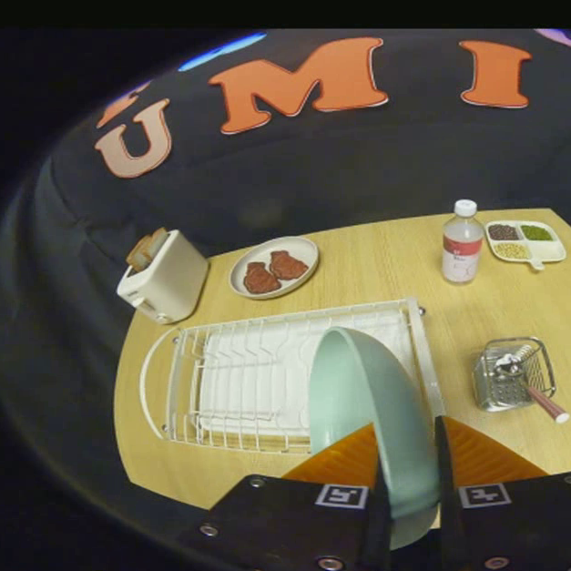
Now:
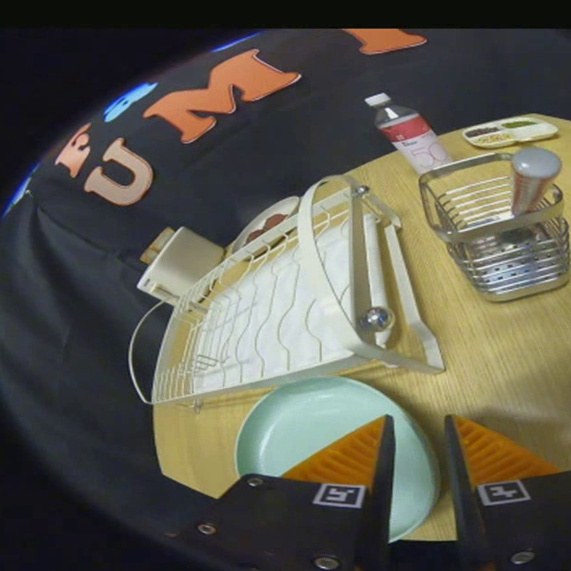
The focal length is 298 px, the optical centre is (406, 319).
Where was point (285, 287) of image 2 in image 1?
[308, 353]
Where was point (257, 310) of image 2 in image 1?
[274, 364]
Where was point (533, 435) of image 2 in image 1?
hidden
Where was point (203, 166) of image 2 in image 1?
[223, 164]
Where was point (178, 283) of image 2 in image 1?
[164, 300]
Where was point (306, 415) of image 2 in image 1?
hidden
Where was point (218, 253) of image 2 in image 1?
[203, 267]
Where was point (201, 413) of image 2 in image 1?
[201, 449]
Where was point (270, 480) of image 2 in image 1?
on the gripper
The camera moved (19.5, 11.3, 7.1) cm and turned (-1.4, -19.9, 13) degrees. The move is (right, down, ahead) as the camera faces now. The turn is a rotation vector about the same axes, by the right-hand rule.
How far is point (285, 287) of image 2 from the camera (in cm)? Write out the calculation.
In image 1: (308, 353)
Lens distortion: too large to triangulate
Depth ≈ 39.2 cm
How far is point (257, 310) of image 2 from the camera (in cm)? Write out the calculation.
In image 1: (274, 364)
Lens distortion: too large to triangulate
Depth ≈ 40.6 cm
